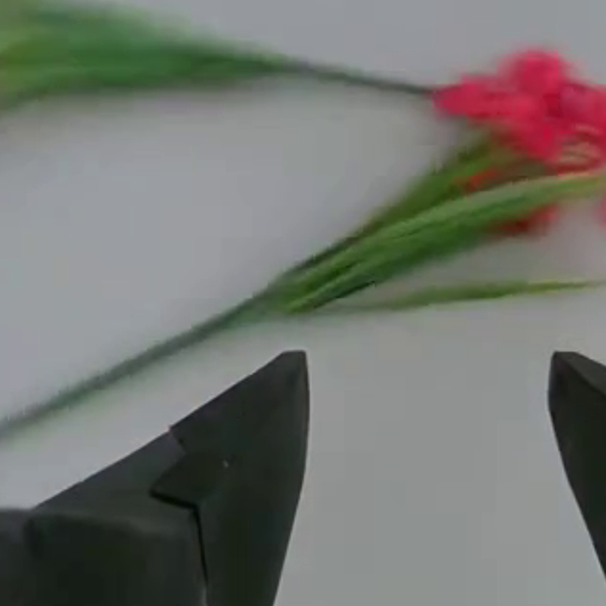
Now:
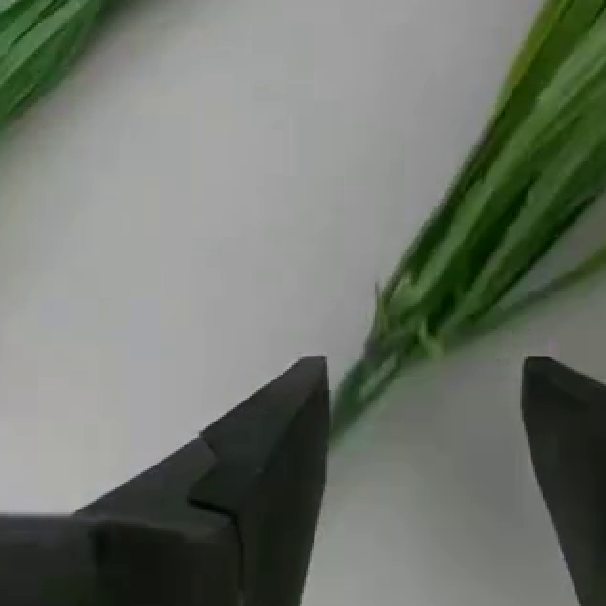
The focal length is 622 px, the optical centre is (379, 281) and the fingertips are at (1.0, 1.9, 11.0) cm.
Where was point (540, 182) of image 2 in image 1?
[360, 263]
